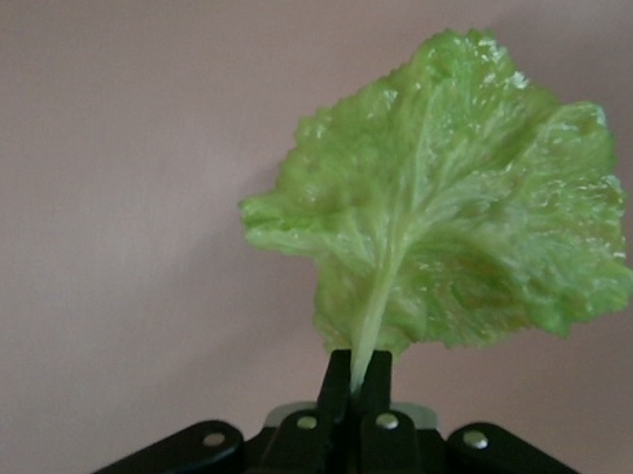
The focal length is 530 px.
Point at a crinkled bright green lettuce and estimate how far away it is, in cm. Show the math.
Pixel: (451, 199)
Edge pixels: (316, 306), (605, 123)
Size in pixels = √((605 - 316)² + (306 - 123)²) = 342 px
Real size ≈ 10.4 cm
Depth = focal length · real size / size in pixels = 530 · 10.4 / 342 = 16.1 cm
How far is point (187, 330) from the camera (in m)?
0.301
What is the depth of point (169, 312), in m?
0.299
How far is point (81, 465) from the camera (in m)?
0.309
